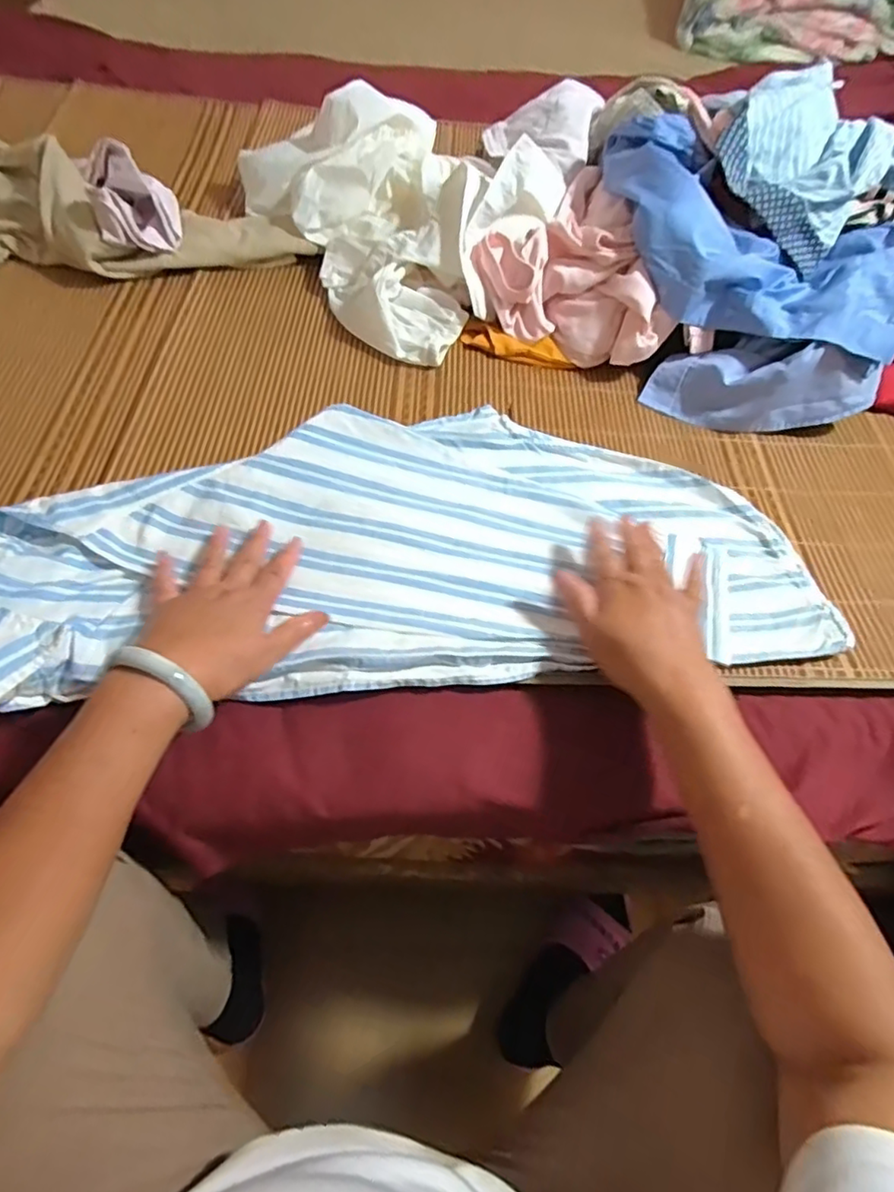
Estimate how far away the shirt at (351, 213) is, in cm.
71.3
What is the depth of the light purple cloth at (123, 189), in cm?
68.4
